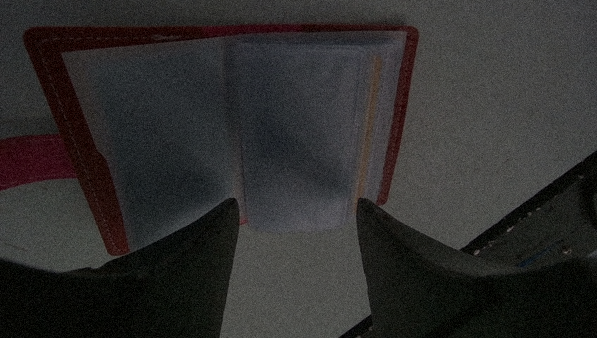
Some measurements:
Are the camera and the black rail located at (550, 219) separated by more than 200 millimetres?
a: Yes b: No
a
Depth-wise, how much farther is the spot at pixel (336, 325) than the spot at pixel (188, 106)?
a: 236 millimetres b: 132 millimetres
b
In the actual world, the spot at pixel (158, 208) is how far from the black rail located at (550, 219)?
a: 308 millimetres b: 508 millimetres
a
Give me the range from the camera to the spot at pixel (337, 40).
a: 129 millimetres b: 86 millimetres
a
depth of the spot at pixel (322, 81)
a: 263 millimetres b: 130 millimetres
b
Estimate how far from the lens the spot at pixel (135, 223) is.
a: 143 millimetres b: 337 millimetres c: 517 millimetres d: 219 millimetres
a
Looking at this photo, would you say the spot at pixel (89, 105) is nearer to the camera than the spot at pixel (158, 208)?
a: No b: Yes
b
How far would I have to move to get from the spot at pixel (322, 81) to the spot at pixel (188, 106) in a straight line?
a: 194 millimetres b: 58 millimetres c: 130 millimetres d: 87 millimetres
b
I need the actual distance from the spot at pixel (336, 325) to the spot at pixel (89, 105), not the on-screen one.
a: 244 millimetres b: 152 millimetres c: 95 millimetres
a
